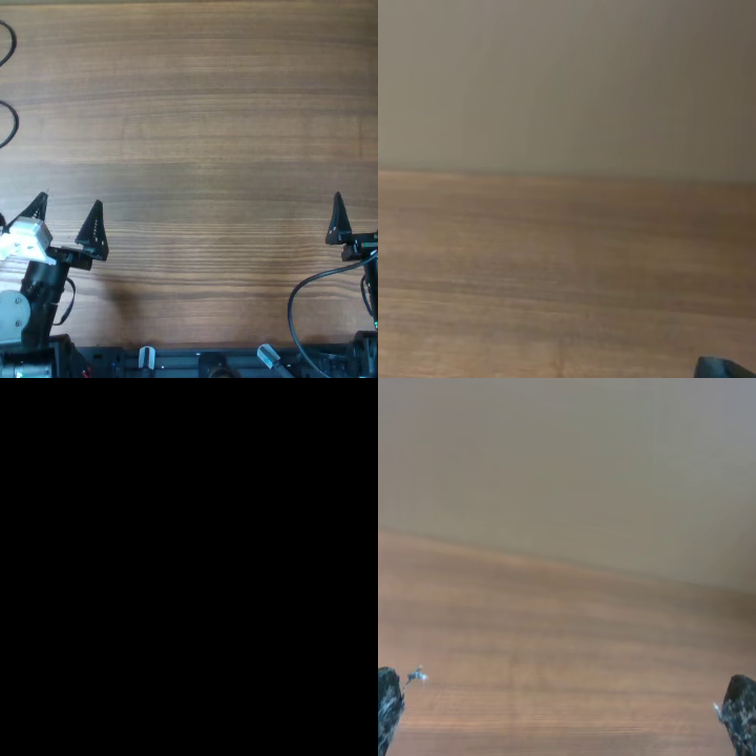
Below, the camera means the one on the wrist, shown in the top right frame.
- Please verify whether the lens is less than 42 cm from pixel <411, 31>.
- no
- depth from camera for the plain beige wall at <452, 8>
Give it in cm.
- about 54.5 cm
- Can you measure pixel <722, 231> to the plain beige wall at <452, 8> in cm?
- about 35.3 cm
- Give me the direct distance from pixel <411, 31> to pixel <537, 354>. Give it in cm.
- about 36.5 cm
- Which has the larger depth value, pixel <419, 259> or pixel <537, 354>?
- pixel <419, 259>
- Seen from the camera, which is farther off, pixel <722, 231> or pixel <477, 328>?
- pixel <722, 231>
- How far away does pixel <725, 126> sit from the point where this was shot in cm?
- about 65.0 cm
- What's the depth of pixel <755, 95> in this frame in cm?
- about 63.8 cm
